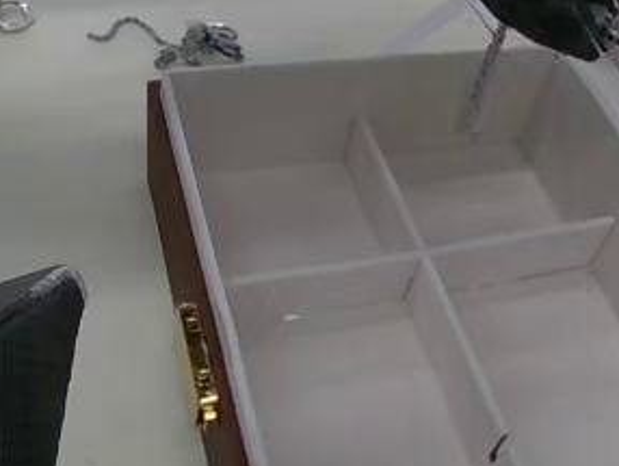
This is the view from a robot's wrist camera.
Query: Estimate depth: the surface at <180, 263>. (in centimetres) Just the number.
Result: 27.8
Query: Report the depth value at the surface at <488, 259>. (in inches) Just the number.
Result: 12.2
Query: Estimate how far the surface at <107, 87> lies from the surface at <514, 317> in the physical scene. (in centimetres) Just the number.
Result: 19.4
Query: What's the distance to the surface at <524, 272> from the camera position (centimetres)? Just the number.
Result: 32.4
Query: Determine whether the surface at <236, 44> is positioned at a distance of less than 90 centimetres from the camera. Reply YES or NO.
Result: YES
